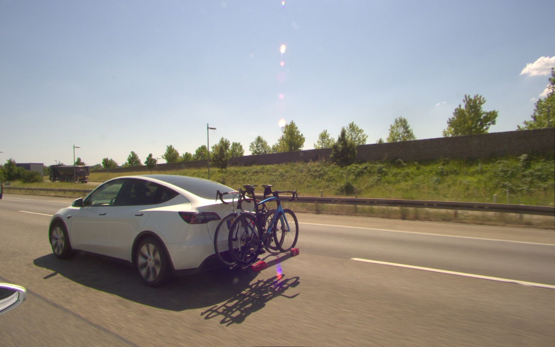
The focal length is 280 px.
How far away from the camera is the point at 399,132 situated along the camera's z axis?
176 feet

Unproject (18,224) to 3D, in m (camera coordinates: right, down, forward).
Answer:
(-8.98, 1.51, 9.82)

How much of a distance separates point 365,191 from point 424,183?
501 cm

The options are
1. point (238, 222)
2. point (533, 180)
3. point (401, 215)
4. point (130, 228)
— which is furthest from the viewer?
point (533, 180)

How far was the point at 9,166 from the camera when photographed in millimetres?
55302

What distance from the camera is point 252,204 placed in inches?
151

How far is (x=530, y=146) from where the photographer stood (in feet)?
74.9

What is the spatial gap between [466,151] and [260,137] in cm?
5830

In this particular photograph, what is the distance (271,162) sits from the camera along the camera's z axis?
138 ft

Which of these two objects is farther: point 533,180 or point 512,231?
point 533,180

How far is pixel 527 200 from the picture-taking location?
18.7 meters

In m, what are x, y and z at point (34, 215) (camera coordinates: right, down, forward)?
(-10.50, 1.53, 12.24)

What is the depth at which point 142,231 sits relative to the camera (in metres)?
4.20

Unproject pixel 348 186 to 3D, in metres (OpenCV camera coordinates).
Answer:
(7.10, 0.72, 28.62)

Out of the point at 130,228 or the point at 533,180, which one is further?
the point at 533,180

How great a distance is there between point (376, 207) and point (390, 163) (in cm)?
1597

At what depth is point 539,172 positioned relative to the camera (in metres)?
20.6

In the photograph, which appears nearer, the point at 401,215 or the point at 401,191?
the point at 401,215

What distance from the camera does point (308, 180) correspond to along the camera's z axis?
33283 millimetres

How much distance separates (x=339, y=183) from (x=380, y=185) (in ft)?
15.4

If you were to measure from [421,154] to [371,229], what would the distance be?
2249 cm

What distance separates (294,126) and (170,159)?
37.9 metres

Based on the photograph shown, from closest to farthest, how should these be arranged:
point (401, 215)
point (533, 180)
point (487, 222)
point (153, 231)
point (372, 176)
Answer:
point (153, 231) → point (487, 222) → point (401, 215) → point (533, 180) → point (372, 176)
